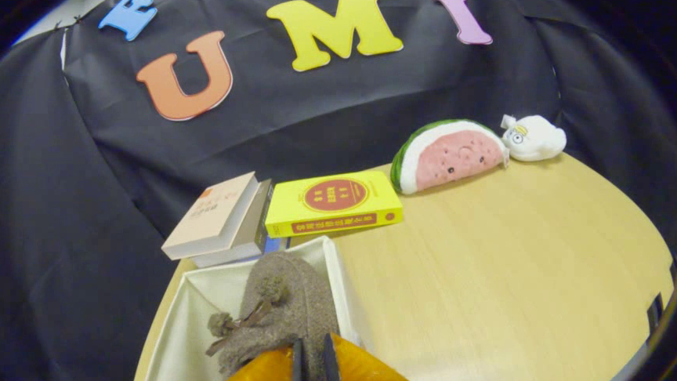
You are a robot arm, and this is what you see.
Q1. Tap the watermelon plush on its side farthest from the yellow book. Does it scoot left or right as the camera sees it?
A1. Left

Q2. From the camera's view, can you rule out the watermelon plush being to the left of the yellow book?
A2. Yes

